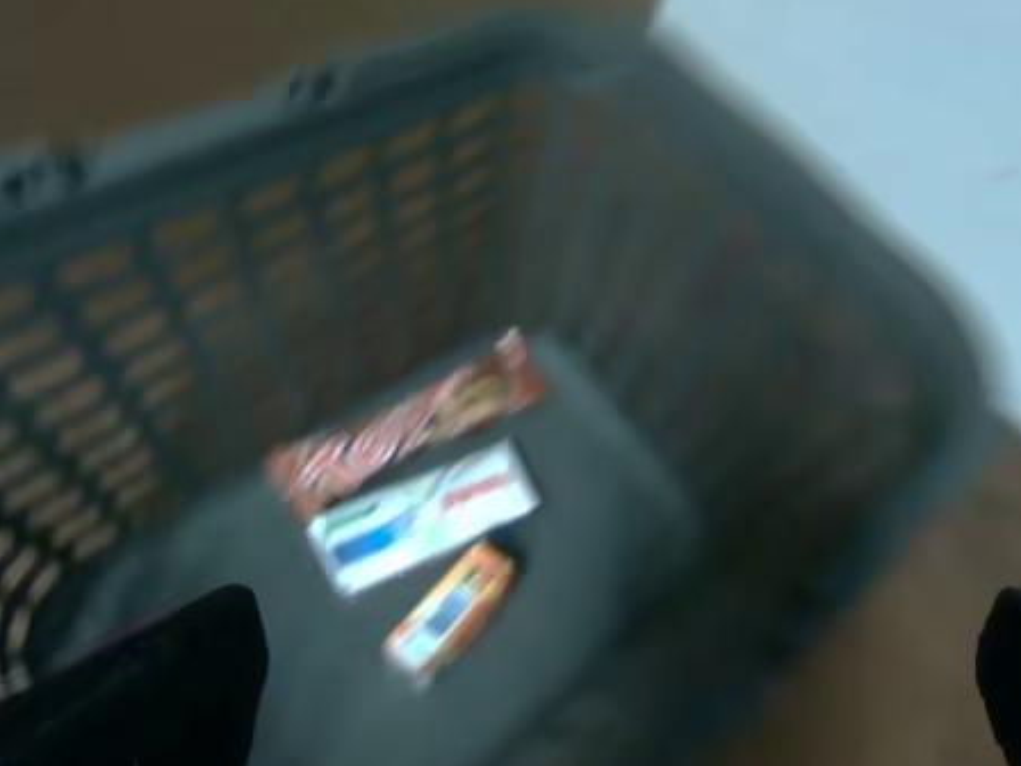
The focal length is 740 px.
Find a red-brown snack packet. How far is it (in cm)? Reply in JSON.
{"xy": [322, 466], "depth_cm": 45.5}
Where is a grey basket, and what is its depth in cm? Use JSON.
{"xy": [174, 292], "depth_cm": 32.5}
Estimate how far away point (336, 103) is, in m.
0.318
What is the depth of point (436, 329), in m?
0.490
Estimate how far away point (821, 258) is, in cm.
34.3
